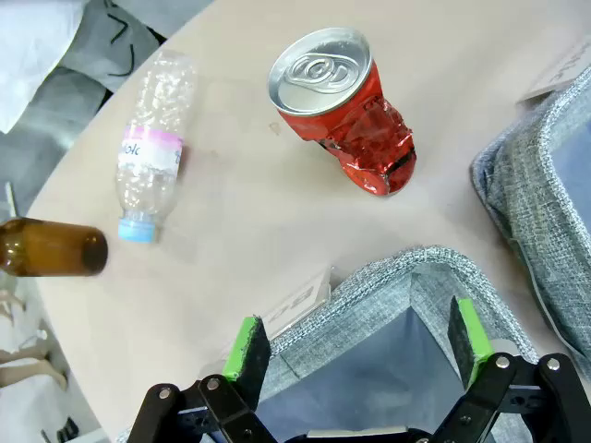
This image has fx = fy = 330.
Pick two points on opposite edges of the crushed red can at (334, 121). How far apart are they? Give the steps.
Physical span ≈ 4.5 cm
Endpoints: (301, 138), (384, 97)
Span in the image = √((384 - 301)² + (138 - 97)²) = 93 px
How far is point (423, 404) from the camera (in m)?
0.211
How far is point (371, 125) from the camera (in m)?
0.160
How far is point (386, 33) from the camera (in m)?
0.253
